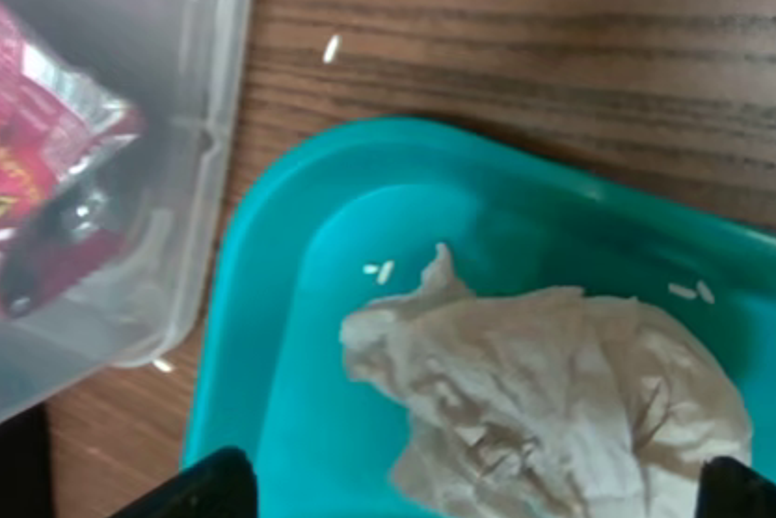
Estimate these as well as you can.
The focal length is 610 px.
A helper must lay a rope straight from the camera to one object. Which requires the longest rope, the white tissue or the red wrapper?
The red wrapper.
To push the white tissue away from the red wrapper, which side of the white tissue does my hand go on, left or right, from the camera's view?
Left.
If the image gets a direction arrow showing which way the gripper must move to reach the red wrapper, does it point right or left?
Left.
